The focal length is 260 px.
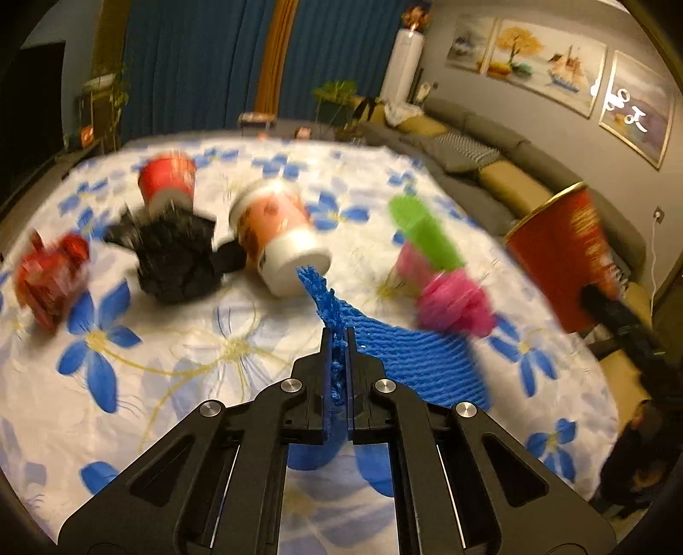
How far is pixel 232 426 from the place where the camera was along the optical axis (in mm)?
62

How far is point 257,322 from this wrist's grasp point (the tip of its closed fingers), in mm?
78

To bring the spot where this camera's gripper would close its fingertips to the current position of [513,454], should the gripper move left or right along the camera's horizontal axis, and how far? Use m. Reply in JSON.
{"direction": "right", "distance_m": 0.045}

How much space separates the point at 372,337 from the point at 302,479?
97 millimetres

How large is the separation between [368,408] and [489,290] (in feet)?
0.888

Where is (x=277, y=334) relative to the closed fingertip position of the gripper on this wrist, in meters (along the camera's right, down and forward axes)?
(-0.043, 0.010, 0.047)

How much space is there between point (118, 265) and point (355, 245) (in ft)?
0.810

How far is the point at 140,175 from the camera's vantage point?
224 millimetres

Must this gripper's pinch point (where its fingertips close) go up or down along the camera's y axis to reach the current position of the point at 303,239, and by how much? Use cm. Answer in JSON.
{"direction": "up", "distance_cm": 5.7}

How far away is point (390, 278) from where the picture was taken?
251mm

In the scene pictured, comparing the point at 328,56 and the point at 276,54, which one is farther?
the point at 328,56

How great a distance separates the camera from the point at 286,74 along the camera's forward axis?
2277mm

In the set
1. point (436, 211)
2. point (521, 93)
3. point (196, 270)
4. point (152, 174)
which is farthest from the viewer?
point (521, 93)

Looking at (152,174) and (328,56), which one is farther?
(328,56)

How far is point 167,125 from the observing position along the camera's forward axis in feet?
7.010

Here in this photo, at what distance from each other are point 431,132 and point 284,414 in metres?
2.451

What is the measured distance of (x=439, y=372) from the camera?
16.7cm

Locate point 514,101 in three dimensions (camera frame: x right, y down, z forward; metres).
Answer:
(1.552, -1.506, 1.525)

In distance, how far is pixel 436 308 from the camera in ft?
0.628

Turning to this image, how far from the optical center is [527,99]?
1.387 metres

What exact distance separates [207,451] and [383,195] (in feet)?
1.302

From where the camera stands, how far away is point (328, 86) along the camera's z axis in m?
1.150

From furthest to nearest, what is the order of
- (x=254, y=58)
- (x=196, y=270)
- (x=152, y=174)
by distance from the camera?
(x=254, y=58), (x=152, y=174), (x=196, y=270)

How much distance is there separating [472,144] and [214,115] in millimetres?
2671

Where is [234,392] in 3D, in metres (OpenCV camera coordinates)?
(-0.064, 0.074, 0.139)

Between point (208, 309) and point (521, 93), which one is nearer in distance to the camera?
point (208, 309)

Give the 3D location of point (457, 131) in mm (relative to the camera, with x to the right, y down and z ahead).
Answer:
(1131, -1329, 2023)
